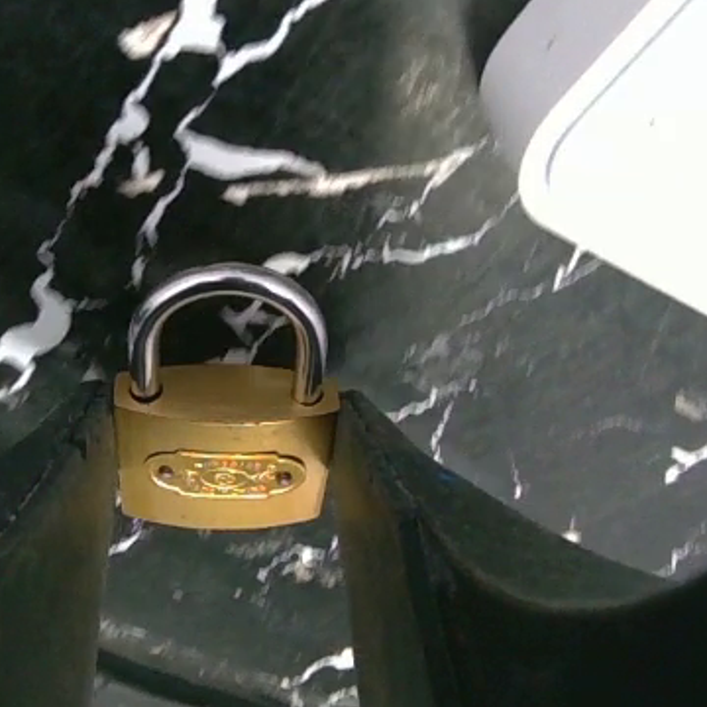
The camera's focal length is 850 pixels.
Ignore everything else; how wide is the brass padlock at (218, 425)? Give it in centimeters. It's about 4 cm across.
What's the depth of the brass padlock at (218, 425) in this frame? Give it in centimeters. Around 14 cm.
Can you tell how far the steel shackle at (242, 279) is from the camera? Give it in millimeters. That's 130 mm.
